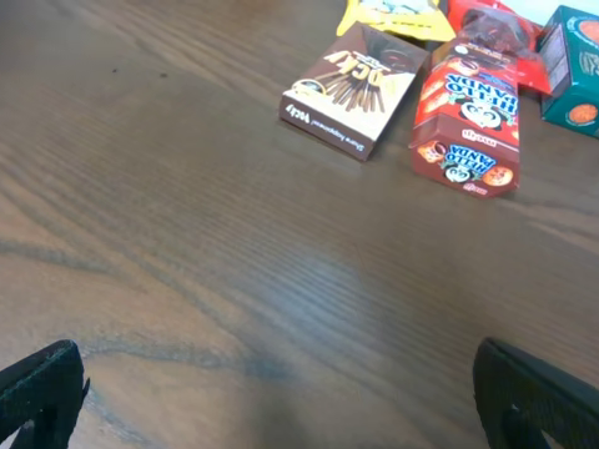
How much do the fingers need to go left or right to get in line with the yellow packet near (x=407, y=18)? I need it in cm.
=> right by 12.8
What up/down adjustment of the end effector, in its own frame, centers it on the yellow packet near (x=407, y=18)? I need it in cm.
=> up by 9.0
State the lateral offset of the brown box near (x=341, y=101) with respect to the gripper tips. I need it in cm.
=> right by 4.9
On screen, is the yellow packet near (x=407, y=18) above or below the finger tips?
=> above
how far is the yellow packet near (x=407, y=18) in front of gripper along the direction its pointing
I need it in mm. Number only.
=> 366
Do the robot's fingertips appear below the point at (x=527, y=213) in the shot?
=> yes
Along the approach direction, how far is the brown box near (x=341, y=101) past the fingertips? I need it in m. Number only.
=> 0.232
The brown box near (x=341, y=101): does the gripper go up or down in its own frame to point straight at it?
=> up
